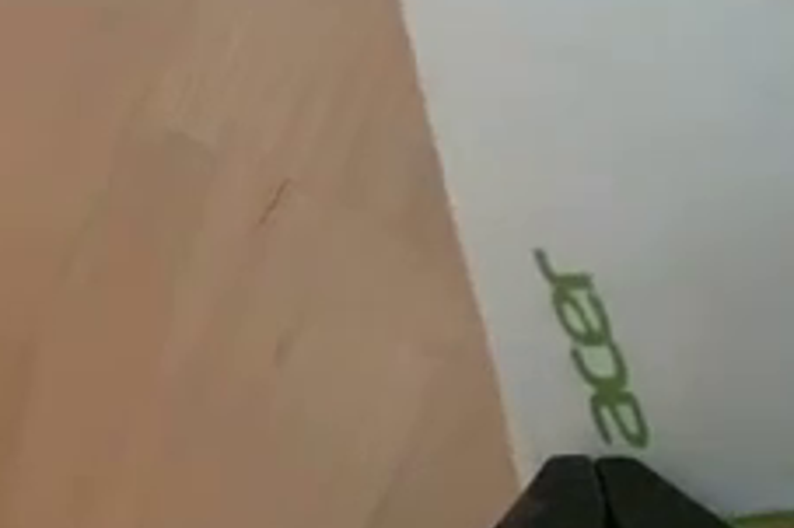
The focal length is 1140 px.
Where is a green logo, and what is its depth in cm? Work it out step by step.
Position in the image: (596, 354)
Edge pixels: (566, 273), (629, 444)
Size in pixels = √((629 - 566)² + (444 - 273)²) = 182 px
True size ≈ 1.7 cm
Depth = focal length × true size / size in pixels = 1140 × 1.7 / 182 = 10.6 cm
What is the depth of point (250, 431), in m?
0.122
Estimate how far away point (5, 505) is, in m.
0.127
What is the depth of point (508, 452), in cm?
11.6
